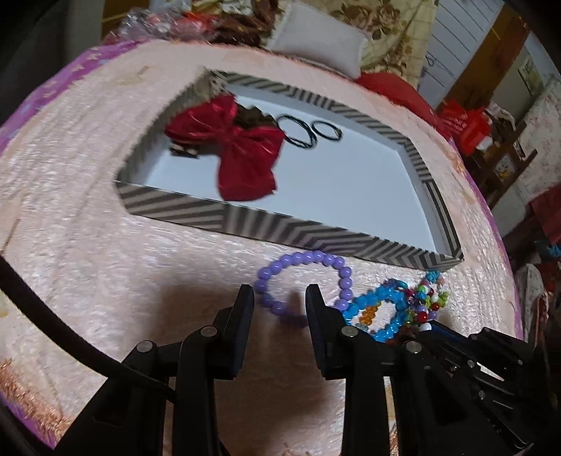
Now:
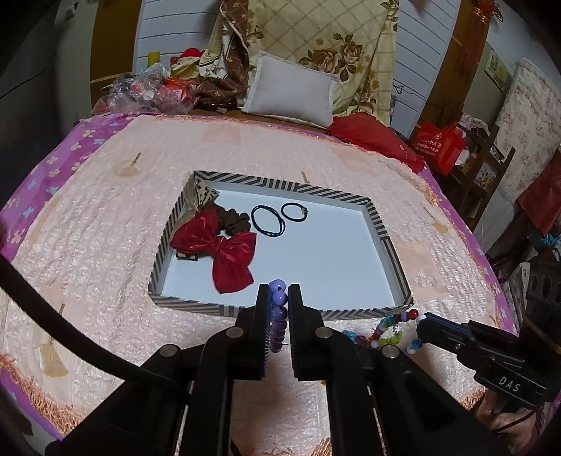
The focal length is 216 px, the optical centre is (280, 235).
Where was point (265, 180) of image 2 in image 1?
[295, 90]
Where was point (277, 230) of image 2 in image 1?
[308, 142]
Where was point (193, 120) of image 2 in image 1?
[212, 46]
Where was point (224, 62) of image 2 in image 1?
[251, 3]
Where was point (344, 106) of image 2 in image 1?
[373, 64]
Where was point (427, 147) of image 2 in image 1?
[451, 124]
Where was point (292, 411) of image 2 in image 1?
[319, 399]
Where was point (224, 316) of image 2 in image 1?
[228, 234]
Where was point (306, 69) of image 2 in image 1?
[338, 21]
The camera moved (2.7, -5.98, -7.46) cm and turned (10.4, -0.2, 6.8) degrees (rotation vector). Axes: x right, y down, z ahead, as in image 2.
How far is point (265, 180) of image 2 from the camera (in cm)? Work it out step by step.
Match in image 1: (295, 90)
Lens distortion: too large to triangulate
Depth: about 35.5 cm
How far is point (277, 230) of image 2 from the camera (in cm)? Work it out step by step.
Match in image 1: (308, 142)
Lens distortion: too large to triangulate
Depth: about 32.8 cm
